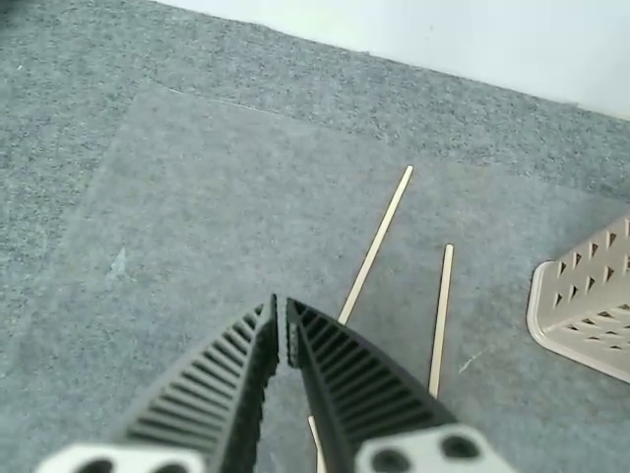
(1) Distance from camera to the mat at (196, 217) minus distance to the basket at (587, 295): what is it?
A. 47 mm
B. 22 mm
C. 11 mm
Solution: A
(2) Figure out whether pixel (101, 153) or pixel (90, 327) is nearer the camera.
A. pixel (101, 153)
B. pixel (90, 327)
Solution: B
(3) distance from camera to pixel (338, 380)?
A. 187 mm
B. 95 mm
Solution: B
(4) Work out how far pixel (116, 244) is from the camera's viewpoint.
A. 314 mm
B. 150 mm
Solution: A
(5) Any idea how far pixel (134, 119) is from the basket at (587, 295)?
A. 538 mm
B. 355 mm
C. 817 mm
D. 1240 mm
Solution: B
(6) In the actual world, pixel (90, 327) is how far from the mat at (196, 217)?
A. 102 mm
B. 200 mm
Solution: A
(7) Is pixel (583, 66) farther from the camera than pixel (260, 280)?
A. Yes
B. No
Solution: A
